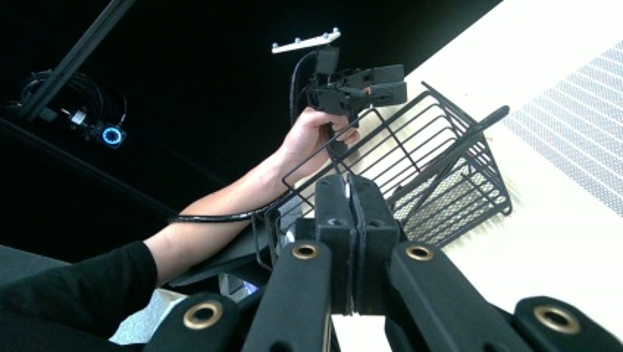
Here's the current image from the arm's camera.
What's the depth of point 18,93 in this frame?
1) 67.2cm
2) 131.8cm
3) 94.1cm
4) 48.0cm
3
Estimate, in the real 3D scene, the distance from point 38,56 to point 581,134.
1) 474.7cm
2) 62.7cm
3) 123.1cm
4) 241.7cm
3
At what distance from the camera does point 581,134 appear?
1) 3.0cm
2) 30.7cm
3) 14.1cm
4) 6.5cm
2
